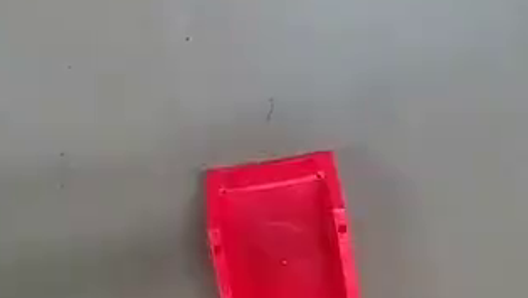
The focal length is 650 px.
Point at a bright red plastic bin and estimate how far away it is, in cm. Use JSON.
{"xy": [285, 271], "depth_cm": 59.0}
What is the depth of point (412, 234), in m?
0.60
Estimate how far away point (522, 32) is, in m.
0.58
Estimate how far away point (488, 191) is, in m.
0.59
